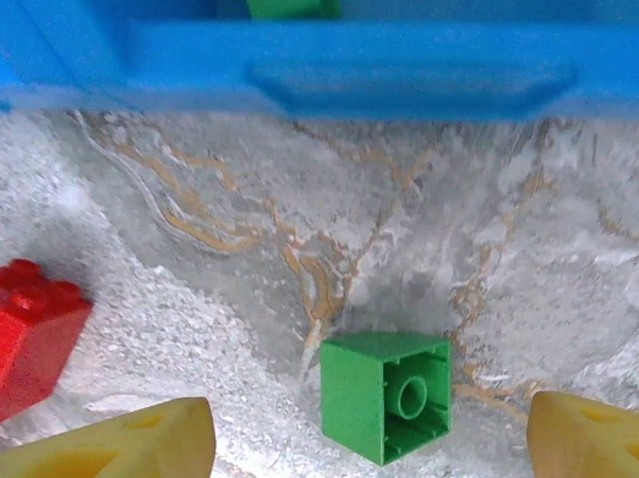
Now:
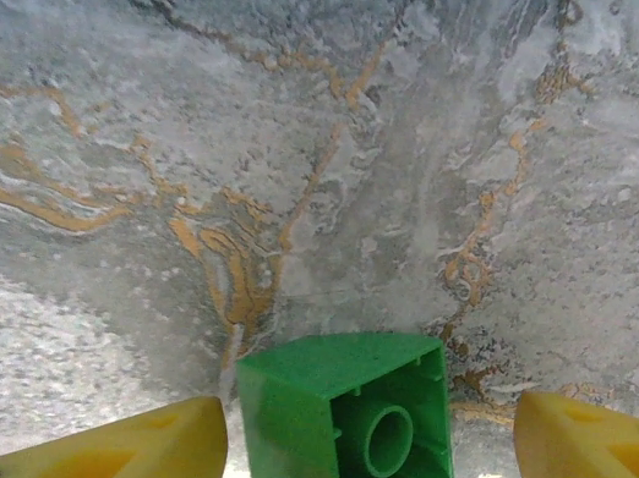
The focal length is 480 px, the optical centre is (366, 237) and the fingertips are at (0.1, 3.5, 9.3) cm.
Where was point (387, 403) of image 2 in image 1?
[413, 374]
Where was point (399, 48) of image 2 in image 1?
[437, 154]
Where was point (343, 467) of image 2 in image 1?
[385, 406]
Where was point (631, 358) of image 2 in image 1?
[574, 365]
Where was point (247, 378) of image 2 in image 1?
[327, 352]
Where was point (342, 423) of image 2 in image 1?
[387, 379]
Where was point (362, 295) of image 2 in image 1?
[400, 308]
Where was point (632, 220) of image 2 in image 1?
[578, 274]
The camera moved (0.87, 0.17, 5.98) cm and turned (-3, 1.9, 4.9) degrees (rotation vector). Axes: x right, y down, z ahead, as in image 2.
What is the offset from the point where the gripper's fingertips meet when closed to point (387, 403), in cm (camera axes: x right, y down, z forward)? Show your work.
Same point in image 1: (413, 374)
Lens distortion: small
Corrected for the turn = (413, 374) rotated by (3, -1.9, -4.9) degrees = (407, 343)
Shift in y = 343 - 403 = -60 px
Pixels from centre = 343 - 237 = 106 px
Depth = (focal length * move down - pixels from centre * move ahead) / shift = (480 * 0.17 - 106 * 5.98) / (-60) = (81.6 - 633.88) / (-60) = -552.28 / (-60) = 9.2 cm
Right of the camera = (x - centre x) * depth / focal length = (387 - 366) * 9.2 / 480 = 0.4 cm
Down from the camera = (y - centre y) * depth / focal length = (403 - 237) * 9.2 / 480 = 3.2 cm
From the fingertips = (right, down, depth) - fingertips = (0.4, 3.2, 9.2) - (0.1, 3.5, 9.3) = (0.3, -0.3, -0.1) cm
Between the fingers? yes
